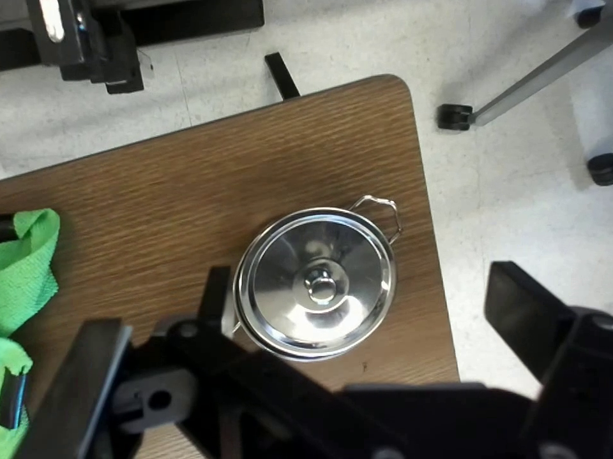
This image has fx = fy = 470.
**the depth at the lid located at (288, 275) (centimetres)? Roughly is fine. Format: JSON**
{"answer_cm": 29}

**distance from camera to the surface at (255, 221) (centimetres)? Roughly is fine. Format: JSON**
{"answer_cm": 31}

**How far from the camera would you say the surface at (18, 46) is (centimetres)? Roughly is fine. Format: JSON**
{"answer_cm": 87}

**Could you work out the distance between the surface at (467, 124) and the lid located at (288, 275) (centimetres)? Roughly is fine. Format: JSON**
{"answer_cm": 76}

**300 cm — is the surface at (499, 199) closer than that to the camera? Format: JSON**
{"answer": true}

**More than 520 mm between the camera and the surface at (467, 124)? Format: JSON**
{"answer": true}

